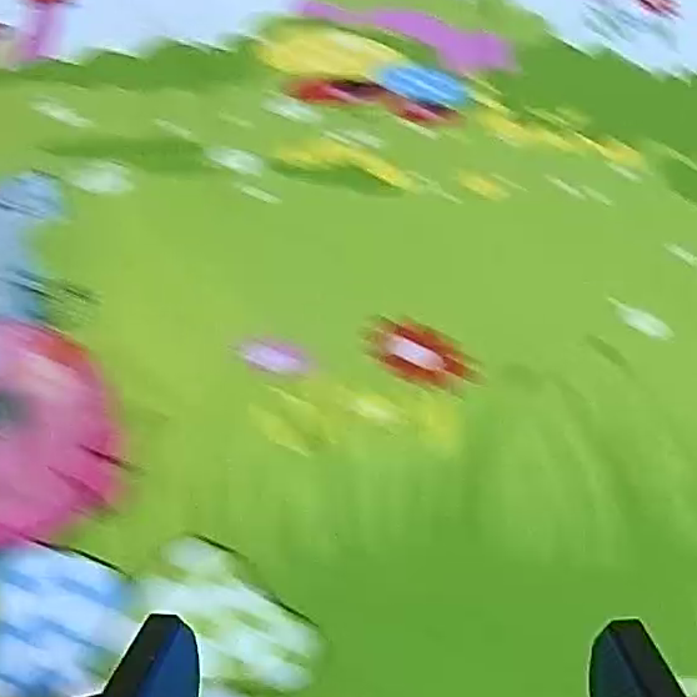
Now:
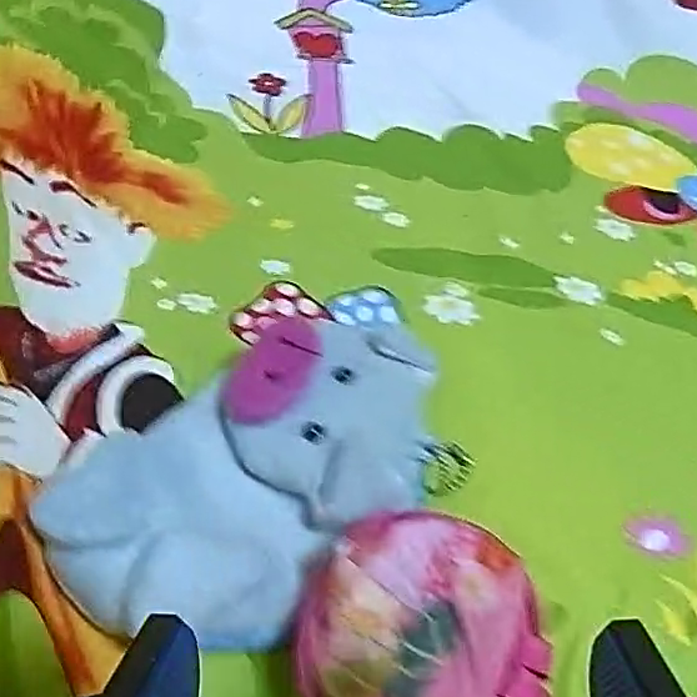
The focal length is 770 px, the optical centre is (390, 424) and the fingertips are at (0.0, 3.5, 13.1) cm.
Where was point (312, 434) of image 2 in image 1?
out of view
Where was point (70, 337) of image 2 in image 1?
out of view
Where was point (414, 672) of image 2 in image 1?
out of view
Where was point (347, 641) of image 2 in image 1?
out of view
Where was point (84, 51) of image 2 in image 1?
out of view
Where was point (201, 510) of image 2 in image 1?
out of view
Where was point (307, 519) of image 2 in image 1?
out of view
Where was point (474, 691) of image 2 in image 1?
[29, 462]
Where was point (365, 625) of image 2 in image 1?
out of view
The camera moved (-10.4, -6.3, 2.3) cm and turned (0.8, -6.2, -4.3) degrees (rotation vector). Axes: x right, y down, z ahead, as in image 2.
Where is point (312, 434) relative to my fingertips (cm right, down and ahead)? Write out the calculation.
In image 1: out of view, so can't triangulate
Depth by eye ≈ 21.9 cm
Right of the camera = (x - centre x) * depth / focal length = (312 - 390) * 21.9 / 770 = -2.2 cm
Down from the camera = (y - centre y) * depth / focal length = (434 - 424) * 21.9 / 770 = 0.3 cm
From the fingertips = (right, down, depth) - fingertips = (-2.2, 0.3, 21.9) - (0.0, 3.5, 13.1) = (-2.2, -3.2, 8.8) cm
Between the fingers? no
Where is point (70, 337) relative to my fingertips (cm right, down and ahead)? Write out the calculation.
In image 1: out of view, so can't triangulate
Depth by eye ≈ 22.6 cm
Right of the camera ≈ -10.0 cm
Down from the camera ≈ -2.7 cm
From the fingertips = (right, down, depth) - fingertips = (-10.0, -2.7, 22.6) - (0.0, 3.5, 13.1) = (-10.0, -6.2, 9.5) cm
Between the fingers? no
